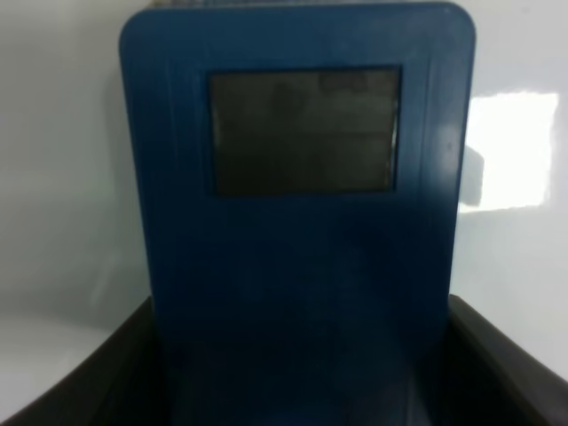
In terms of distance to the camera, which is greater: the spot at 297,221 or the surface at 40,237?
the surface at 40,237

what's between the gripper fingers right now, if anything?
A dark blue, flat rectangular item with rounded corners appears to be between the fingers.

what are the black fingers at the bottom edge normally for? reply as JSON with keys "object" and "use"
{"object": "black gripper fingers", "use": "grasping and holding objects"}

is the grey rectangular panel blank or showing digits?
The grey panel looks blank, with no digits visible.

